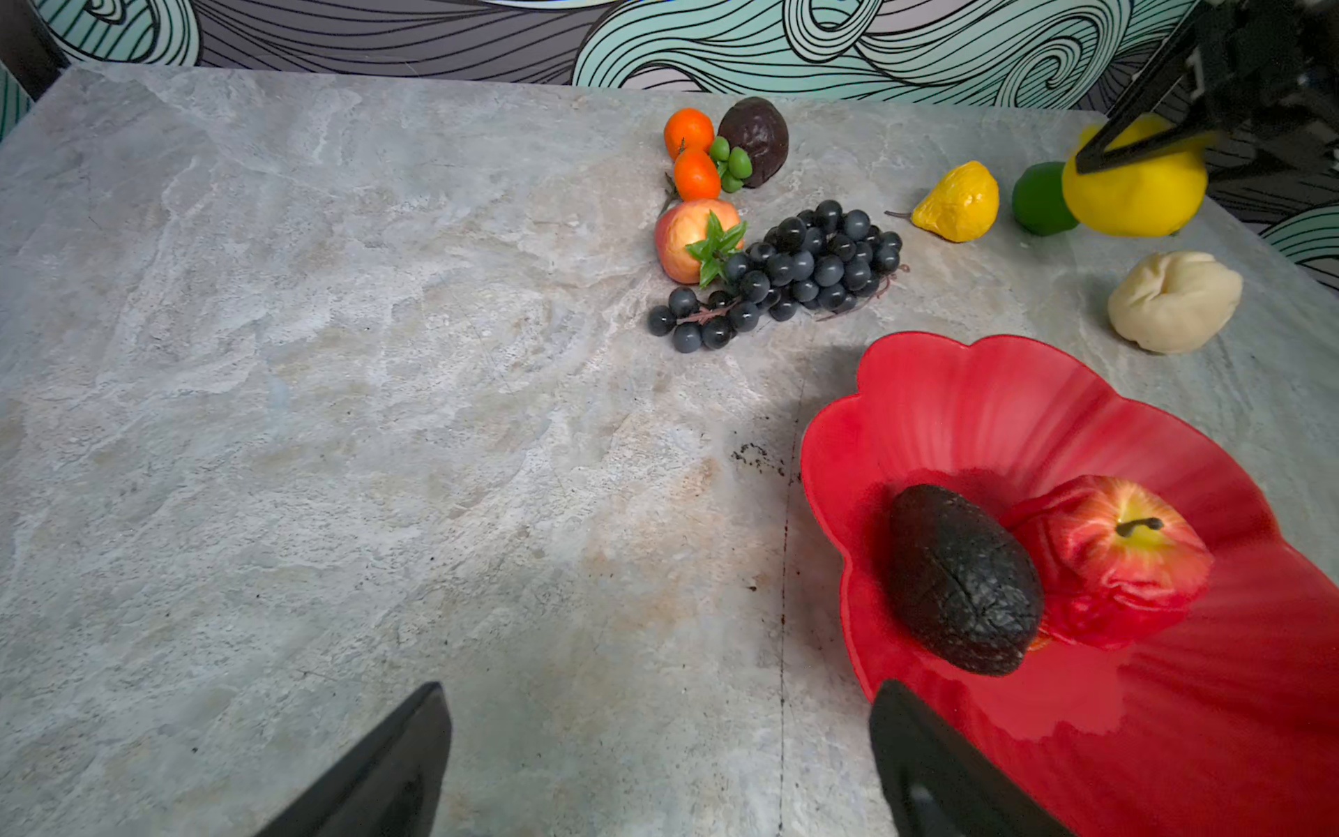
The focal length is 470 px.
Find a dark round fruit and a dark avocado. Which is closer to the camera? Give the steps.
Dark round fruit: at (685, 333), depth ≈ 29.7 cm
Dark avocado: at (964, 585), depth ≈ 19.1 cm
Compare the depths: 19.1 < 29.7
Closer to the camera: dark avocado
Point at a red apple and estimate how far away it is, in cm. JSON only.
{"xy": [1123, 559], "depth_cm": 19.0}
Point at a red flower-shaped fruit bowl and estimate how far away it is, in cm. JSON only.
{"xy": [1178, 736], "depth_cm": 20.8}
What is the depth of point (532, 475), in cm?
25.0
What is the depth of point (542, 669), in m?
0.204
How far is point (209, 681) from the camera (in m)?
0.187
